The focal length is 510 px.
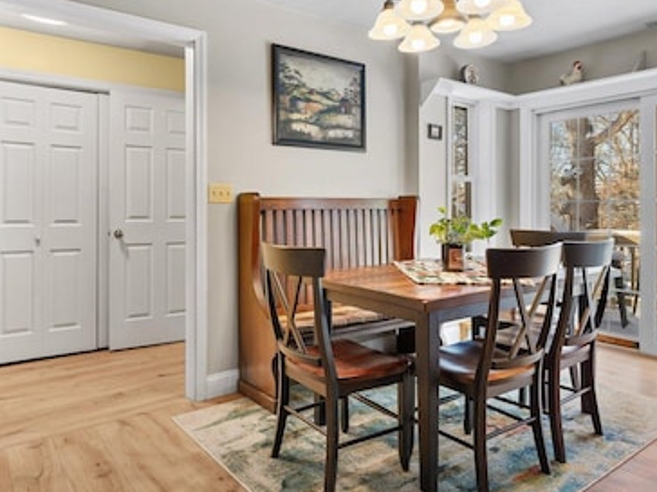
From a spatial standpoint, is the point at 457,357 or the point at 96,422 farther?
the point at 96,422

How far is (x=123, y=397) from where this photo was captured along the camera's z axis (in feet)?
10.1

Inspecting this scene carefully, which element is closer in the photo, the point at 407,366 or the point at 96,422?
the point at 407,366

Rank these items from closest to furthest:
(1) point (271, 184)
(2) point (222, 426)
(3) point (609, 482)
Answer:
1. (3) point (609, 482)
2. (2) point (222, 426)
3. (1) point (271, 184)

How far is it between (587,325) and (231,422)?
1833 millimetres

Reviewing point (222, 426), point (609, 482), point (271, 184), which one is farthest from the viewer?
point (271, 184)

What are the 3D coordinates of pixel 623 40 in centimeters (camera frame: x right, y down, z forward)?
(232, -163, 396)

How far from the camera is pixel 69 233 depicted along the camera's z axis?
3879 mm

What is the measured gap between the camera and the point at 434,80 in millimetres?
3924

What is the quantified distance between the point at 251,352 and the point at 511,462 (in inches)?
57.9

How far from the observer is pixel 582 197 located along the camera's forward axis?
4.40m

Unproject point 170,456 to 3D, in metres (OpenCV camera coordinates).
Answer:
(-0.72, 0.95, 2.35)

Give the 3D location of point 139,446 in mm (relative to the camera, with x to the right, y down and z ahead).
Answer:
(-902, 946, 2459)

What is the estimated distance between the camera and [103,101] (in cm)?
393

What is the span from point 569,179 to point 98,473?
414cm

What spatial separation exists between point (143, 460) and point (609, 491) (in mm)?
1947

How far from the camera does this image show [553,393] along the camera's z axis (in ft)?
7.33

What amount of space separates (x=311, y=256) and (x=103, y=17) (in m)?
1.79

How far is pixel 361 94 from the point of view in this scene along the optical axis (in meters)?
3.67

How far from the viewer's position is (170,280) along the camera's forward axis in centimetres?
426

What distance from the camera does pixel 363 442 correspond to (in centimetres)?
226

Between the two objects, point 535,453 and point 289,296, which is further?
point 289,296

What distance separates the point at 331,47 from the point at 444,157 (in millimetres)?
1344
